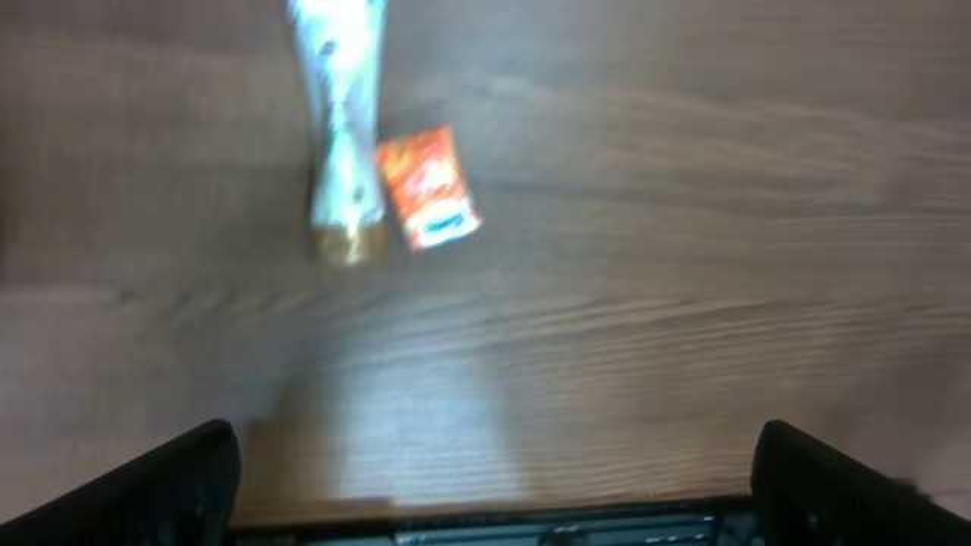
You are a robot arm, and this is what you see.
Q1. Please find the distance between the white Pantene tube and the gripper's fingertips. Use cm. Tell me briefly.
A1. The fingertips are 27.2 centimeters from the white Pantene tube.

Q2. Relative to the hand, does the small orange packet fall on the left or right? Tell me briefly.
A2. left

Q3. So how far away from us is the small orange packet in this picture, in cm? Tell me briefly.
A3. The camera is 33.3 centimeters from the small orange packet.

